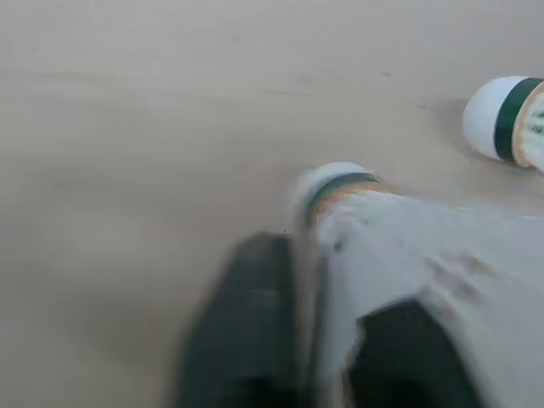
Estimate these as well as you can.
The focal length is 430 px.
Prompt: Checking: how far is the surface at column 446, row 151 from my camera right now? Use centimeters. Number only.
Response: 15.0

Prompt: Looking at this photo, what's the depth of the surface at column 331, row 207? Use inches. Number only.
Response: 4.2

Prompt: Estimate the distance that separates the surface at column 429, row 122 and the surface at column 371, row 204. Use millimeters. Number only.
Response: 77

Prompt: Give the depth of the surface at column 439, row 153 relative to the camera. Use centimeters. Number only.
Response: 15.0

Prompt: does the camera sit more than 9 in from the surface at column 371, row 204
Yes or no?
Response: No

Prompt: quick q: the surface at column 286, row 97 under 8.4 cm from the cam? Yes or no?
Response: No

